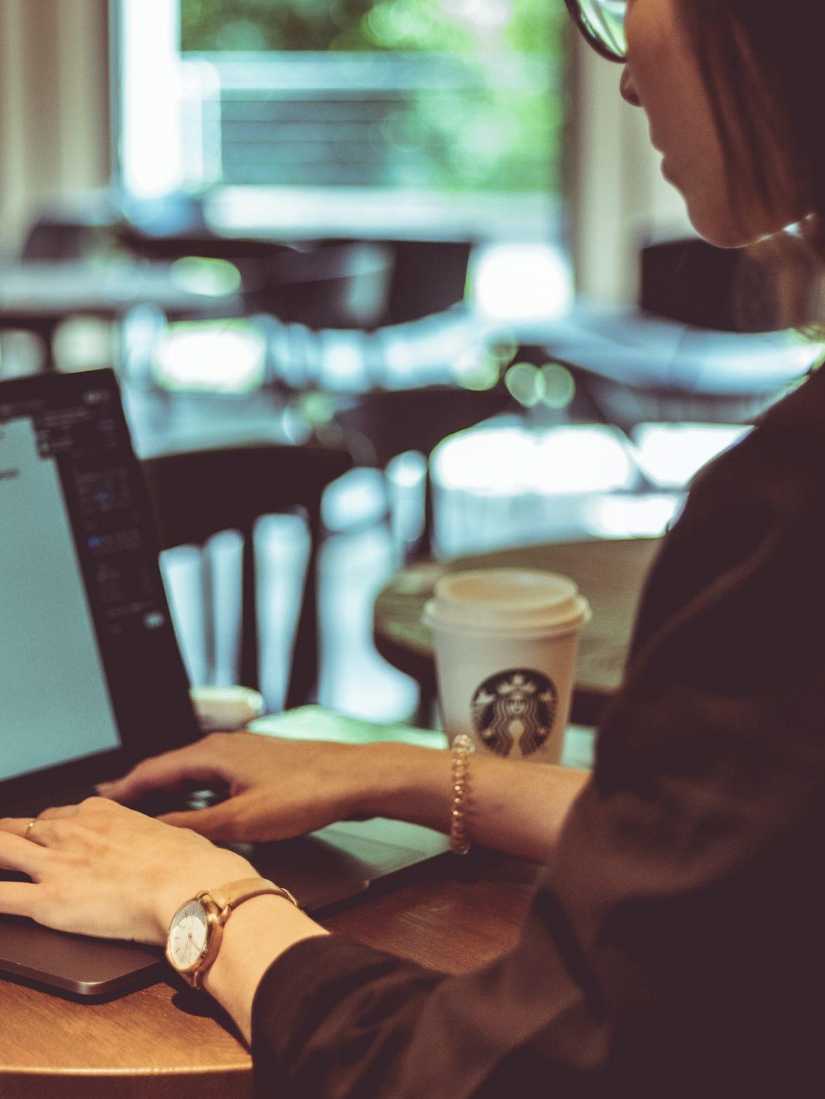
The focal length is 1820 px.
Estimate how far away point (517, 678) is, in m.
1.179
